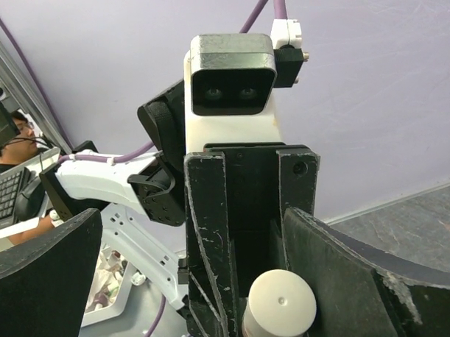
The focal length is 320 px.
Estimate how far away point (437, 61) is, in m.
0.590
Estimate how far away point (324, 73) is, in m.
0.622
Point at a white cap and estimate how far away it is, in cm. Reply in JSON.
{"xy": [280, 310], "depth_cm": 10.7}
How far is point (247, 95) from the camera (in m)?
0.169
